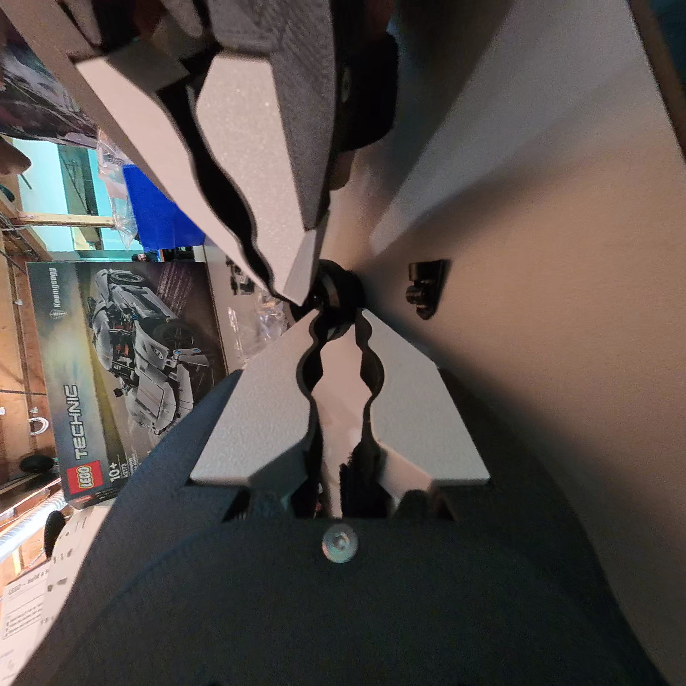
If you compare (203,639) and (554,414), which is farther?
(554,414)

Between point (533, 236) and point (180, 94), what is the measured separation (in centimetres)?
10.4

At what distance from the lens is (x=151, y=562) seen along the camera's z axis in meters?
0.050

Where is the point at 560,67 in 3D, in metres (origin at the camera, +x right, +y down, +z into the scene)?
(0.053, -0.067, 0.070)

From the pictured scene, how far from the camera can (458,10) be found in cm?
8.8

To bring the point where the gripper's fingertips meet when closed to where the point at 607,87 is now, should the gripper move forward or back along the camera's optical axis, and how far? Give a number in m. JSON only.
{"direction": "back", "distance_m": 0.088}

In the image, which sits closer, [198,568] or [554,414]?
[198,568]

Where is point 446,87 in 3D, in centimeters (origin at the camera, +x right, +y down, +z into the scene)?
(3.4, -8.5, 9.5)

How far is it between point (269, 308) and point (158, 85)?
0.159 m

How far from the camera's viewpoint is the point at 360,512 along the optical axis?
0.550ft

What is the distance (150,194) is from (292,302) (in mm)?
350

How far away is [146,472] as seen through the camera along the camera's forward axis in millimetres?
64

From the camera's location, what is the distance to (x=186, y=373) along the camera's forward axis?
1.796ft

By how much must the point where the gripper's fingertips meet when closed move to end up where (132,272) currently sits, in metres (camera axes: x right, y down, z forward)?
(-0.385, -0.114, 0.375)

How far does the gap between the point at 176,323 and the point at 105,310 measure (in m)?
0.107

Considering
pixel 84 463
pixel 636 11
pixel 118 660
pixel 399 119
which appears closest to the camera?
pixel 118 660

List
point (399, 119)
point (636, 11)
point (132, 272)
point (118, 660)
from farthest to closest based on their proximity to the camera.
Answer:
1. point (132, 272)
2. point (399, 119)
3. point (636, 11)
4. point (118, 660)

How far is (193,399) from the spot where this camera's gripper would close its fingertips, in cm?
50.2

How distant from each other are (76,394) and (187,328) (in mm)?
194

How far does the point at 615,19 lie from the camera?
61 millimetres

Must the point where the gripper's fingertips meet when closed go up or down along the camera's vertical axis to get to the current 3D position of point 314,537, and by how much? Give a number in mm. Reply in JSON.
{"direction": "down", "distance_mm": 49}

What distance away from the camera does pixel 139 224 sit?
43.3 cm

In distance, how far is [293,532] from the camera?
0.165 ft

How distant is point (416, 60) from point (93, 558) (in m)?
0.164

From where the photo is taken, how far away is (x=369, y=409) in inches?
3.14

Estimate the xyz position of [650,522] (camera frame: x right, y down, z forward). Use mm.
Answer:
(73, 43, 69)

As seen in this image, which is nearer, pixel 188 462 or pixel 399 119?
pixel 188 462
